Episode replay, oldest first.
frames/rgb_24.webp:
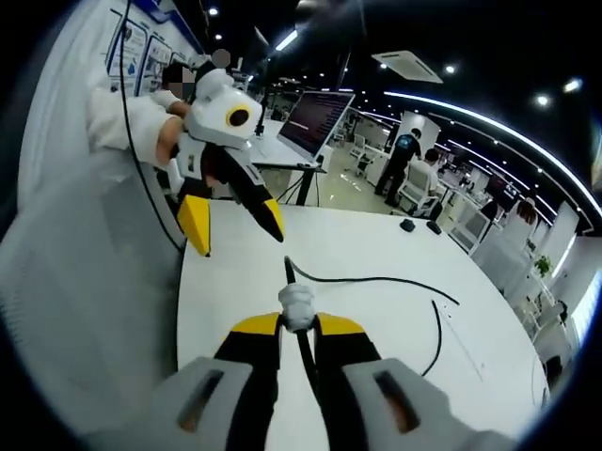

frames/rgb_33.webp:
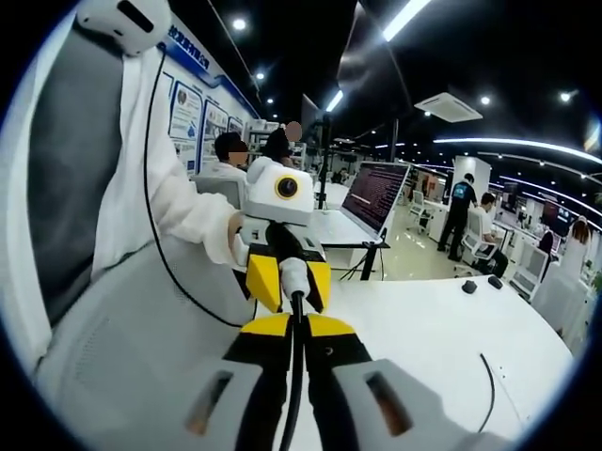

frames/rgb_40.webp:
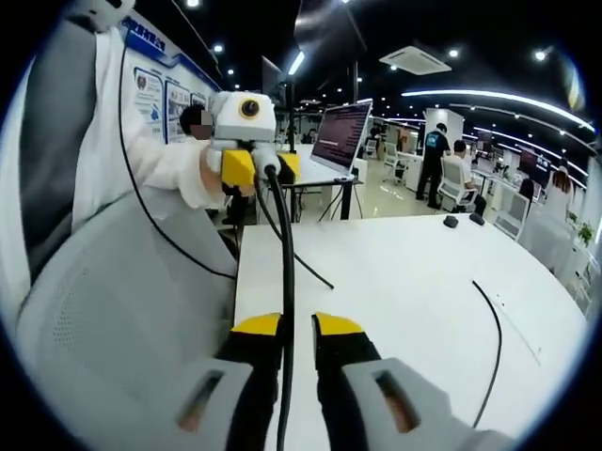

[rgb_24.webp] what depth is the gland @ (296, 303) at 11.7 cm.
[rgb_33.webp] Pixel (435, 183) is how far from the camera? 464.4 cm.
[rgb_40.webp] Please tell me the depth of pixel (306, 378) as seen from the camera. 21.5 cm.
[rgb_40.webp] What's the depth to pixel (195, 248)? 31.2 cm.
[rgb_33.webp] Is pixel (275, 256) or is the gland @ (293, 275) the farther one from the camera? Pixel (275, 256).
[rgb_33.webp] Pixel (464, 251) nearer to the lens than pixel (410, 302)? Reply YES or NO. NO.
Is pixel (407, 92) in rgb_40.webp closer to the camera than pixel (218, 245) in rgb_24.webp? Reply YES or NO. NO.
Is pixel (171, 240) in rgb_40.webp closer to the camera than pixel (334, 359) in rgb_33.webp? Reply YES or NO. NO.
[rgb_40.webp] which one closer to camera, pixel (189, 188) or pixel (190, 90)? Pixel (189, 188).
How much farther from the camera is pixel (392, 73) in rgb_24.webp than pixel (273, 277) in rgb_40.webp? 260.1 cm.
